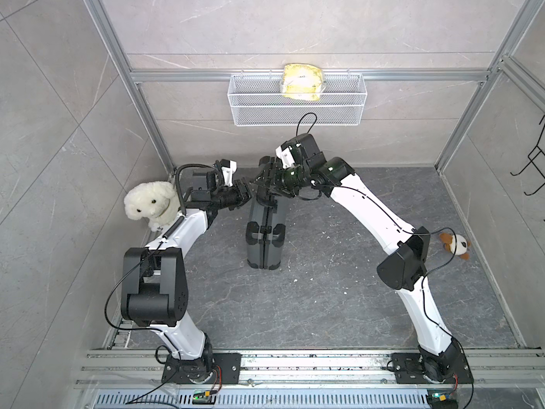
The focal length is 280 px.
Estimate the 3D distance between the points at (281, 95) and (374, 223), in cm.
54.3
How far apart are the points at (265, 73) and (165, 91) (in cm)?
37.2
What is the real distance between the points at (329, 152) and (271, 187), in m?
0.550
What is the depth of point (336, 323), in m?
0.832
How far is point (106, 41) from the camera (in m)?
0.835
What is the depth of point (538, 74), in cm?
78.6
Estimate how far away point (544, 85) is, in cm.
76.4
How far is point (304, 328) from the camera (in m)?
0.820
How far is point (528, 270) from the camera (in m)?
0.828
